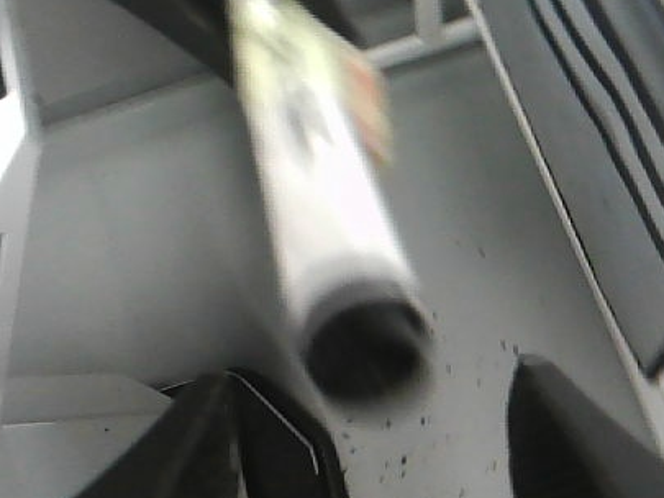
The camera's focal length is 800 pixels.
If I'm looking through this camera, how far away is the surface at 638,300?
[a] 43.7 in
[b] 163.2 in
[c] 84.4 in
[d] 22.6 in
[d]
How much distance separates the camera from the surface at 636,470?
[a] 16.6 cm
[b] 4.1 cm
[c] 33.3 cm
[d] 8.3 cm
[d]
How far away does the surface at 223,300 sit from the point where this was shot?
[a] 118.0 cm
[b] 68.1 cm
[a]
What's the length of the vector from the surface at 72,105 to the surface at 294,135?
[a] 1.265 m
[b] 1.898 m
[a]
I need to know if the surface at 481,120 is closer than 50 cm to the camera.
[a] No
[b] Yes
[a]
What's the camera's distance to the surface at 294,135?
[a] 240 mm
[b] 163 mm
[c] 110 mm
[c]
